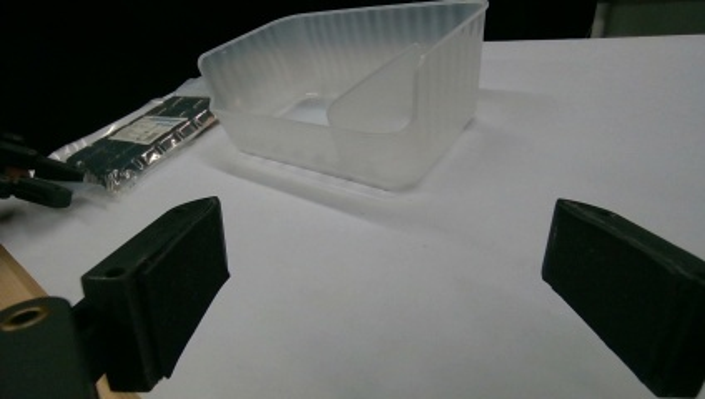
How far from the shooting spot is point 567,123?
0.919 feet

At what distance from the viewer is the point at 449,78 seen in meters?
0.240

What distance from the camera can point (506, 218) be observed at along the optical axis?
21.9 centimetres

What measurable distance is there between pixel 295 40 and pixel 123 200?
0.787 feet

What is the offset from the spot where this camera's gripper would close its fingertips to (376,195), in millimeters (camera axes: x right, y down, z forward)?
(10, -12, 150)

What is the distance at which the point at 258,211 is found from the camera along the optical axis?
0.914 feet

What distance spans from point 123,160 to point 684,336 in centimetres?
43.8

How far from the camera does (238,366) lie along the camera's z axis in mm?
181

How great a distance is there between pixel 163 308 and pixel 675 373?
0.094 m

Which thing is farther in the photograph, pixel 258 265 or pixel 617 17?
pixel 617 17

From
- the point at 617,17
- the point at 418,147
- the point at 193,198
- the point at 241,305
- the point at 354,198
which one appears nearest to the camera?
the point at 241,305

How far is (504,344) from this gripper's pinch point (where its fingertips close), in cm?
9.6

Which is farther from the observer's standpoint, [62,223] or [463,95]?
[62,223]

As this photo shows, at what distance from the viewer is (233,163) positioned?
0.349 meters

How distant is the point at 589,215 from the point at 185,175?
347 mm

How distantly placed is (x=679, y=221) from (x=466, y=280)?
0.118m

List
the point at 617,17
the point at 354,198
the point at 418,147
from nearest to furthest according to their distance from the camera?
1. the point at 418,147
2. the point at 354,198
3. the point at 617,17

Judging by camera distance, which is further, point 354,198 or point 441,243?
point 354,198

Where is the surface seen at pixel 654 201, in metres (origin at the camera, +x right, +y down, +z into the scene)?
(0.173, 0.001, 0.204)

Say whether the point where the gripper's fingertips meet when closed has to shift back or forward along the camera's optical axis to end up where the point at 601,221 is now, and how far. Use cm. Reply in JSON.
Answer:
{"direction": "back", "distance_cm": 3.3}

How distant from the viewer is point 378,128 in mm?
304

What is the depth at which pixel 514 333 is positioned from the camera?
0.164m

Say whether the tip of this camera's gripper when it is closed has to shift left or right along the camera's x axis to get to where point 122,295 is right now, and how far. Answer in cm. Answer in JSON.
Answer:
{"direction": "left", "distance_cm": 4.7}

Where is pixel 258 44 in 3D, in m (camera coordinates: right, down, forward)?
(-0.097, -0.165, 0.378)

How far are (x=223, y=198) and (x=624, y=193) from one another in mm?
285

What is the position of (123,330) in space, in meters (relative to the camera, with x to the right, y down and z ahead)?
(-0.039, 0.022, 0.062)

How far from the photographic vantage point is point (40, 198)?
12.86 inches
